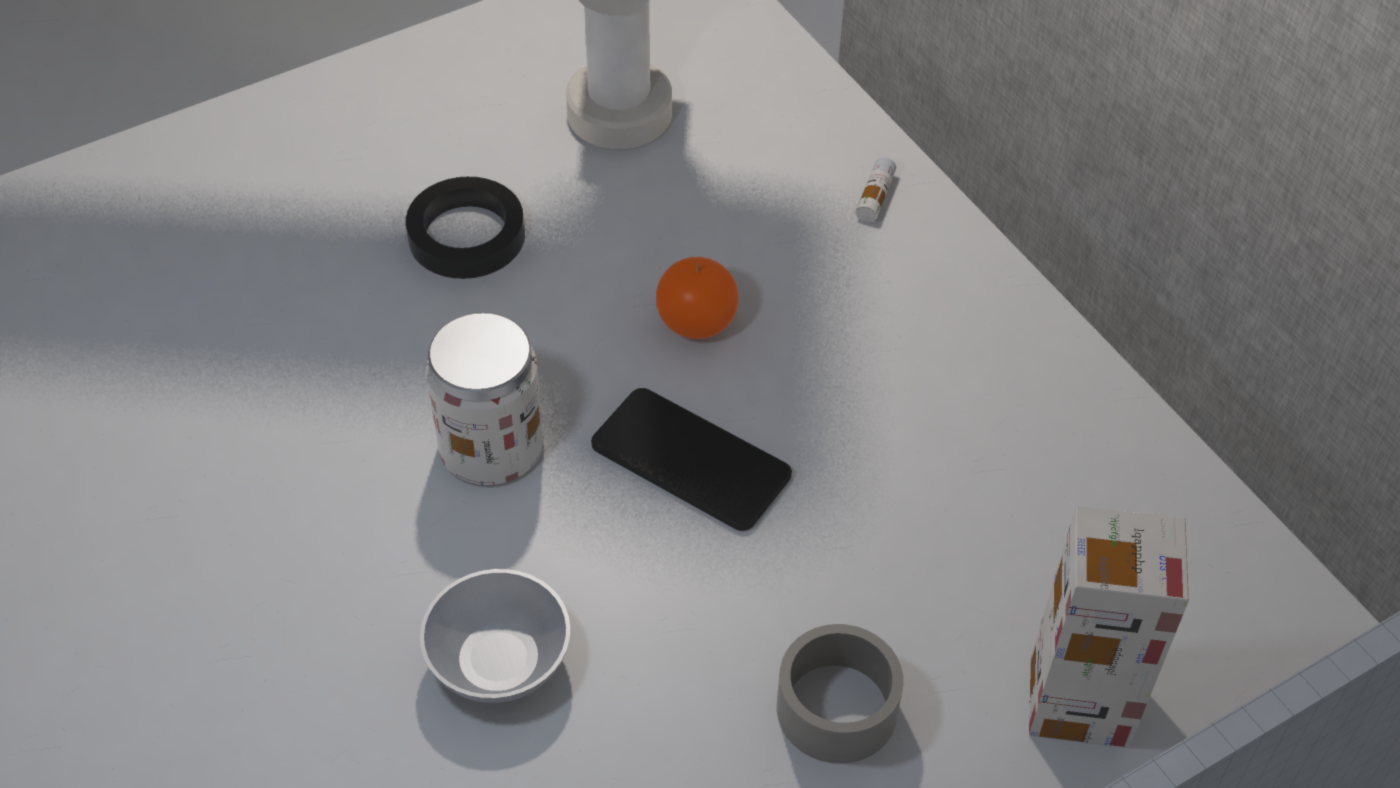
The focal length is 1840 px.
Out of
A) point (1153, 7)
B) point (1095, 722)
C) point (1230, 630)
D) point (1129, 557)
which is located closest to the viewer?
point (1129, 557)

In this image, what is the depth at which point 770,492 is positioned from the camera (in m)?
1.522

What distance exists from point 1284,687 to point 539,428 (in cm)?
67.7

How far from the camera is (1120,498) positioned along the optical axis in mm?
1533

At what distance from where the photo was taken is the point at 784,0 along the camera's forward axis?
119.24 inches

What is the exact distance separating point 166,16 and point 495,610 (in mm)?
1864

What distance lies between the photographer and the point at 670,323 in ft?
5.270

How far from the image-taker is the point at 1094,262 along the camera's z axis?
2.002m

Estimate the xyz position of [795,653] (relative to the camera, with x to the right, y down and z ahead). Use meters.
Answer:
(0.072, 0.194, 1.380)

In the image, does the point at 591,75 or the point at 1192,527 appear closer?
the point at 1192,527

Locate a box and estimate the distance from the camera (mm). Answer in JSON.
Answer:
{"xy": [1107, 625], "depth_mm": 1263}

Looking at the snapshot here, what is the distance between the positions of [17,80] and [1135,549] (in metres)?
2.207

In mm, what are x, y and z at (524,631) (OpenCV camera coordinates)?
(-137, 186, 1440)

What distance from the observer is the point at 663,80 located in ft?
5.899

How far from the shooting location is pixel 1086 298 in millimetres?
2045

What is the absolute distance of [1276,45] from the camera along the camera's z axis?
161.4 cm

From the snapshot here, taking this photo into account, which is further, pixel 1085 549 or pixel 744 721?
pixel 744 721

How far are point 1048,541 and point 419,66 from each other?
2.645 feet
